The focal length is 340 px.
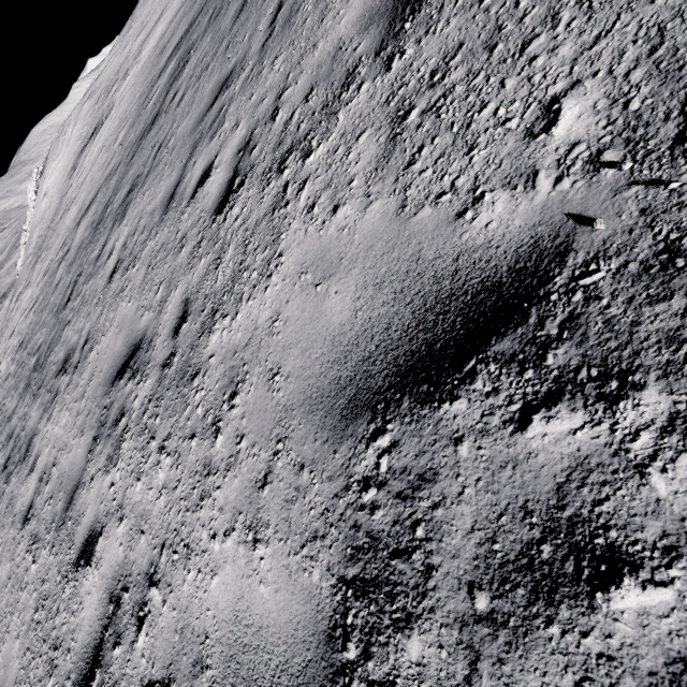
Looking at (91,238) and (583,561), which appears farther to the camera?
(91,238)

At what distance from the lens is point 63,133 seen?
27.1 meters

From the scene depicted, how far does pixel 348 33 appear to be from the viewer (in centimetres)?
271

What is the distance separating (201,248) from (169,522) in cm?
252

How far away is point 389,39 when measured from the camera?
2.28m

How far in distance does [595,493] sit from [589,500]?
2 centimetres

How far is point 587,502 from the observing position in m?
0.92

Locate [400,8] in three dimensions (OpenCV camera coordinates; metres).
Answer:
(0.38, -2.24, 2.29)

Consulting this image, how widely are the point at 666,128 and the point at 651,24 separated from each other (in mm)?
451

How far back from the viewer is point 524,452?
105 cm

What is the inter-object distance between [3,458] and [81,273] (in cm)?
502

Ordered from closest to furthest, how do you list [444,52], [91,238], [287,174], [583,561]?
1. [583,561]
2. [444,52]
3. [287,174]
4. [91,238]

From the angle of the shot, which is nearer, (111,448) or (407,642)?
(407,642)

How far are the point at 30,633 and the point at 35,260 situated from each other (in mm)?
26569

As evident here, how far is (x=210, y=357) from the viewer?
8.76ft

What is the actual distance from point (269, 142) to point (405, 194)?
2.03 meters

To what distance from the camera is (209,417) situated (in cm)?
241

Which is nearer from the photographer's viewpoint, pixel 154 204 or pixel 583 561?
pixel 583 561

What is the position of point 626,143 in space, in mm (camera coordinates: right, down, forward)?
(918, -649, 1114)

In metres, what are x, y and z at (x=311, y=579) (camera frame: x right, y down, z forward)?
(-0.13, 0.99, 1.44)

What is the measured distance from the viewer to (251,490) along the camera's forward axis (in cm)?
187

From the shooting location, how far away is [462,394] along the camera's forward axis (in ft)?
4.06

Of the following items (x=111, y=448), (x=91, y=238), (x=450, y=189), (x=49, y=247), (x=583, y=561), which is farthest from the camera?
(x=49, y=247)
